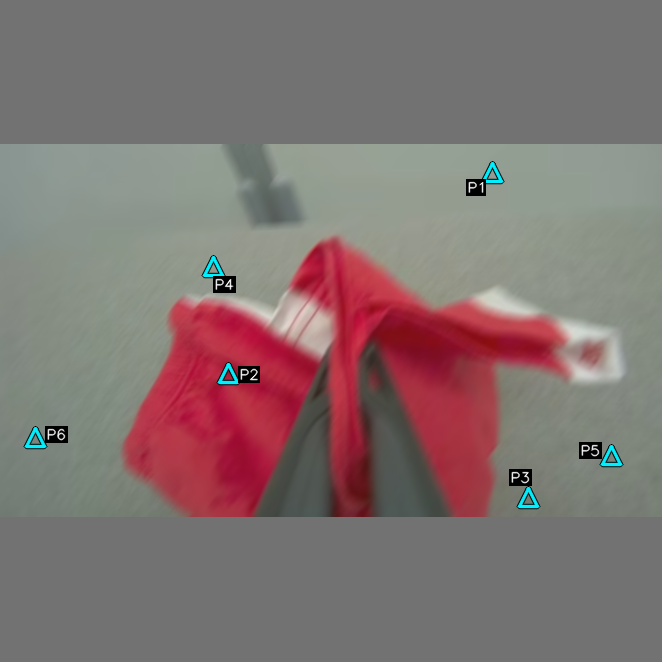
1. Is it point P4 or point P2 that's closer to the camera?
Point P2
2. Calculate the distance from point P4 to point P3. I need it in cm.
Approx. 30 cm
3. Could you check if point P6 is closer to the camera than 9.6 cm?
No
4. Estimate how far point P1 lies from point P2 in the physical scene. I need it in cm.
Approx. 59 cm
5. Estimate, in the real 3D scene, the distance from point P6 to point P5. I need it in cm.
Approx. 37 cm
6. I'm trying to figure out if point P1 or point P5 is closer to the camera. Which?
Point P5
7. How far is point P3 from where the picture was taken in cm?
Approx. 17 cm
